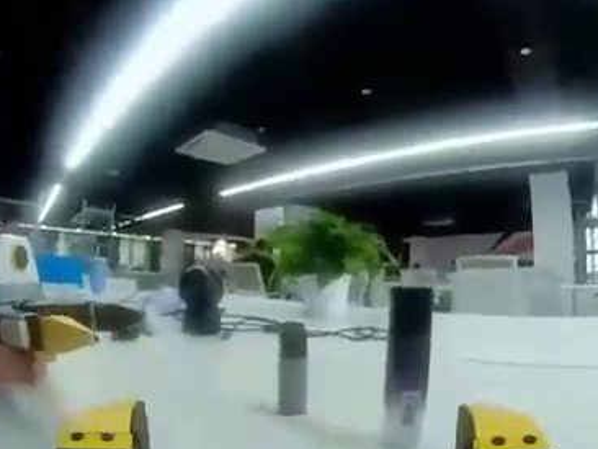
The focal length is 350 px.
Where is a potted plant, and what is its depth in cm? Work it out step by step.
Location: (319, 250)
Edge pixels: (296, 283), (357, 224)
Size in the image = √((357 - 296)² + (283 - 224)²) = 85 px
Real size ≈ 24.7 cm
Depth = focal length · real size / size in the image = 350 · 24.7 / 85 = 101.7 cm
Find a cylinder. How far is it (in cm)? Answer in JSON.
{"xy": [406, 384], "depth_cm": 22.3}
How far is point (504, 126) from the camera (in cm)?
338.7
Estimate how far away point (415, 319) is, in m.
0.228
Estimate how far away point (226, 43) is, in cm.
236.7
